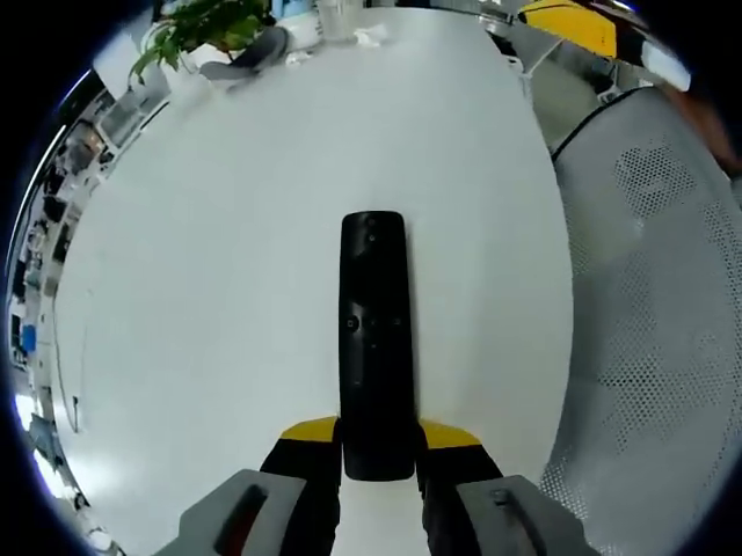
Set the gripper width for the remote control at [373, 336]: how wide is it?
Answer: Roughly 3 cm
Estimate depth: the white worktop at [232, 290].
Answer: Roughly 15 cm
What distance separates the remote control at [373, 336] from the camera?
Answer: Roughly 11 cm
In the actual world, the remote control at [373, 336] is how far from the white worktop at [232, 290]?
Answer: Roughly 11 cm
